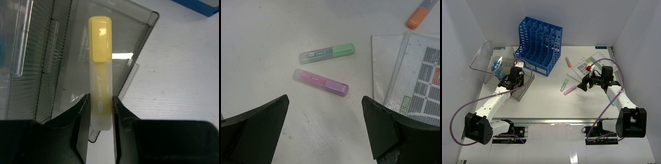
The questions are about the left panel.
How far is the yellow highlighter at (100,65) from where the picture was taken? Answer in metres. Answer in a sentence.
From the lens, the yellow highlighter at (100,65) is about 0.139 m away.
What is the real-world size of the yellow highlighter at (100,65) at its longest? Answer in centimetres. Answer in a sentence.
Based on the photo, the length of the yellow highlighter at (100,65) is estimated at 11.8 cm.
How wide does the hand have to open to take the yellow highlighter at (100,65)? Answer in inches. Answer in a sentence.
The width across the yellow highlighter at (100,65) works out to 0.9 in.
